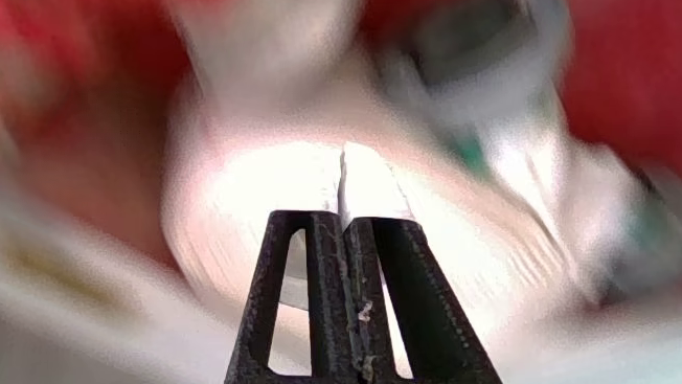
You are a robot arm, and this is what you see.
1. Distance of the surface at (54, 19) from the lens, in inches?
Around 11.6 in.
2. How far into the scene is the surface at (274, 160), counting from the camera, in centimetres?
It's roughly 36.7 cm from the lens.
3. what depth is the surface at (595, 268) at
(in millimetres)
Estimated at 486 mm.
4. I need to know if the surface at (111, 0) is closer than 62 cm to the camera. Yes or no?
yes
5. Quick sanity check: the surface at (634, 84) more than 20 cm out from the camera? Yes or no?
yes
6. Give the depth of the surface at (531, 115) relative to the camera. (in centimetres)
It's 38.9 cm away.
